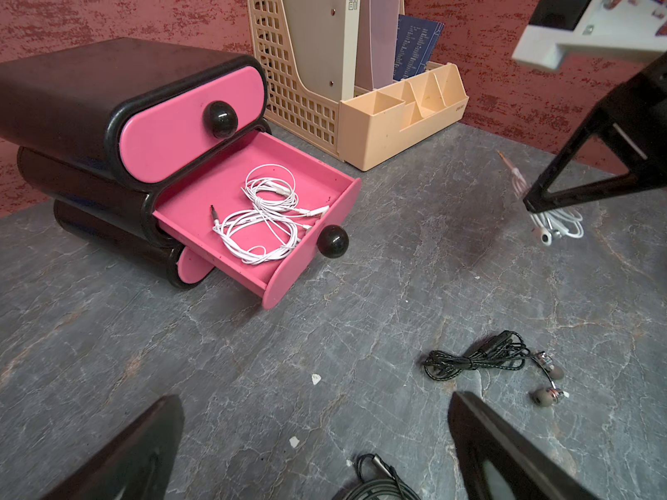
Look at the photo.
Is the round black knob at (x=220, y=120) neither left of the centre nor in the exact middle of the photo? -> no
From the middle of the image, which direction, right or left, should a sideways sweep go so that it reaches the border having never met the round black knob? -> right
